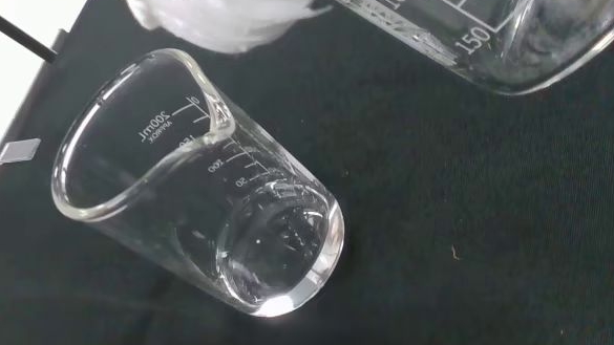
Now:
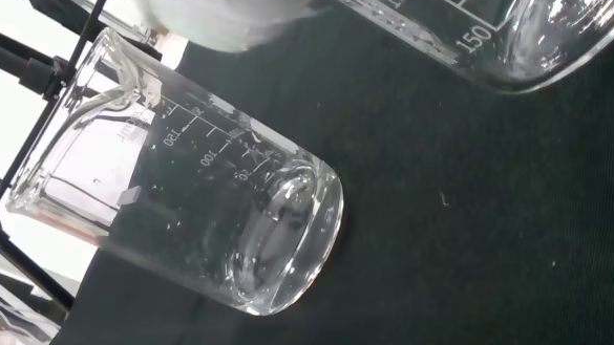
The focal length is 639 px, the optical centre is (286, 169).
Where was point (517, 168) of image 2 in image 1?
[527, 244]
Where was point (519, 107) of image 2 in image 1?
[526, 190]
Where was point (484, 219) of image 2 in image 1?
[496, 280]
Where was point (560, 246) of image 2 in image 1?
[568, 320]
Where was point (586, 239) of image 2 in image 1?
[590, 320]
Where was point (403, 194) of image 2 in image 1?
[410, 236]
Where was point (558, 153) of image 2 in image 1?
[564, 242]
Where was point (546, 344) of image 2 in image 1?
out of view
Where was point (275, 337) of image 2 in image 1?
[273, 337]
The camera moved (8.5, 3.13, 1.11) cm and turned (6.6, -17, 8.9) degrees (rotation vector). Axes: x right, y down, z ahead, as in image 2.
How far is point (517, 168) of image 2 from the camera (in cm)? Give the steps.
Match in image 1: (527, 244)
Lens distortion: small
With the camera's turn undone = (527, 244) rotated by (-6.6, 17, -8.9) degrees = (804, 278)
Shift in x = 804 - 517 = 287 px
Pixels from centre = 804 - 286 = 518 px
Depth = (focal length · move right - pixels from centre · move ahead) / shift = (639 · 8.5 - 518 · 1.11) / 287 = (5431.5 - 574.98) / 287 = 4856.52 / 287 = 16.9 cm
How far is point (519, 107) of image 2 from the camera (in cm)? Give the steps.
Match in image 1: (526, 190)
Lens distortion: small
With the camera's turn undone = (526, 190) rotated by (-6.6, 17, -8.9) degrees = (787, 214)
Shift in x = 787 - 519 = 268 px
Pixels from centre = 787 - 286 = 501 px
Depth = (focal length · move right - pixels from centre · move ahead) / shift = (639 · 8.5 - 501 · 1.11) / 268 = (5431.5 - 556.11) / 268 = 4875.39 / 268 = 18.2 cm
